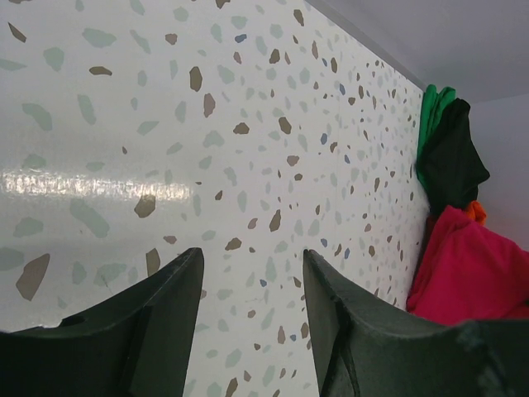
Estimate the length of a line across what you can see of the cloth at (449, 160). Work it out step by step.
Real size ≈ 17.7 cm
Opposite edges: (439, 123), (463, 208)
Apparent size = √((463 - 439)² + (208 - 123)²) = 88 px
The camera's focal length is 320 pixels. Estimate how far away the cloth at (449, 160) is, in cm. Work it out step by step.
Depth = focal length · real size / apparent size = 320 · 17.7 / 88 = 64.4 cm
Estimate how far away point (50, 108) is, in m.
0.19
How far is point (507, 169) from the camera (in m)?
0.74
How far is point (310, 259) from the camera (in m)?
0.13
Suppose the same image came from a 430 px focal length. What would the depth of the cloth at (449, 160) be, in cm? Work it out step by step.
Depth = focal length · real size / apparent size = 430 · 17.7 / 88 = 86.5 cm
